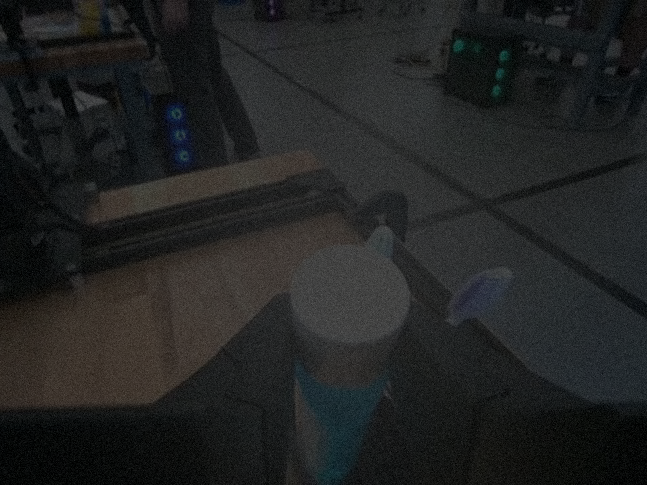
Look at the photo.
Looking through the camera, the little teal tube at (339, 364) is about 0.08 meters away.
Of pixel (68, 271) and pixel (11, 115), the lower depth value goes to pixel (68, 271).
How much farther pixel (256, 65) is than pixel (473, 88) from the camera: 1.04 meters.
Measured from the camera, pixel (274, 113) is 3.15 meters away.
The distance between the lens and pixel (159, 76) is 2.29 meters.
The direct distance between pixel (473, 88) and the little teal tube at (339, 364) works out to 3.42 meters.
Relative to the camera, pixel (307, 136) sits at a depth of 2.81 meters.
